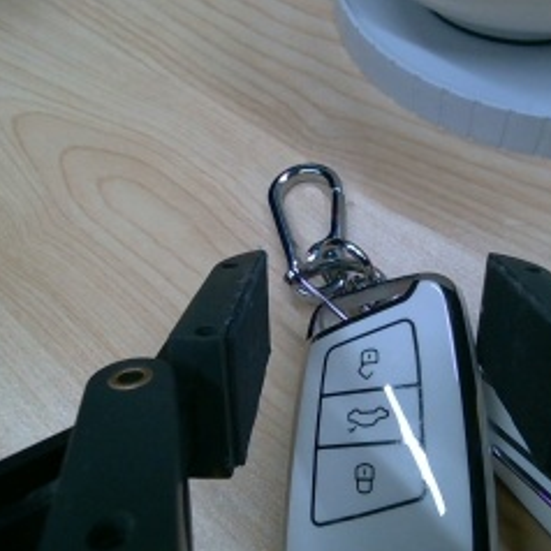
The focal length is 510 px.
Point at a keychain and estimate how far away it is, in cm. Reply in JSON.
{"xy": [392, 491], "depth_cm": 8.9}
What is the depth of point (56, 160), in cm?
16.8
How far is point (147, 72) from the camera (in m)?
0.184
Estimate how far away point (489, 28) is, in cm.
14.5
